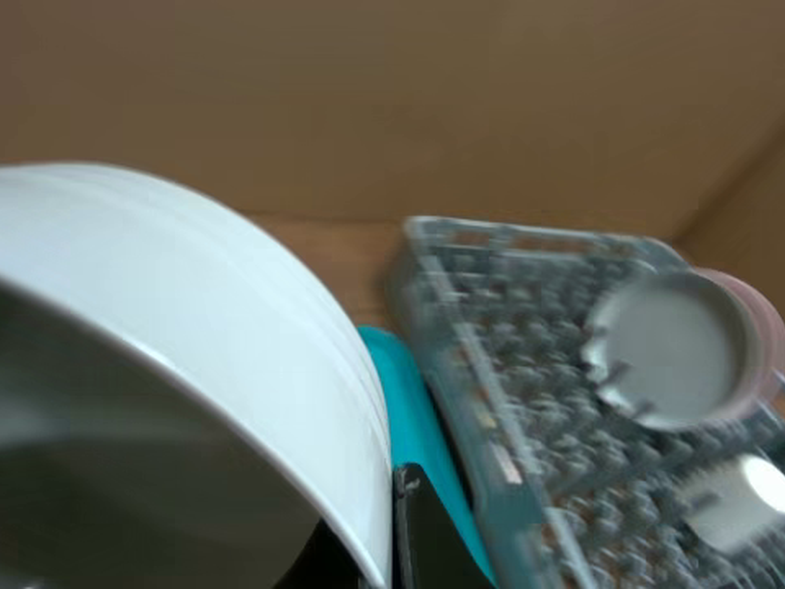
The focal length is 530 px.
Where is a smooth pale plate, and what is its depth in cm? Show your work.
Location: (669, 352)
Edges: (601, 303), (737, 391)
Apparent span = √((737 - 601)² + (391 - 303)²) = 162 px
Physical span ≈ 17.7 cm
Distance from the camera = focal length · physical span / apparent span = 530 · 17.7 / 162 = 57.9 cm
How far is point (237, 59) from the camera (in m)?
0.54
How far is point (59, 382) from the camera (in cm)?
12.1
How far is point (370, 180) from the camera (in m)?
0.71
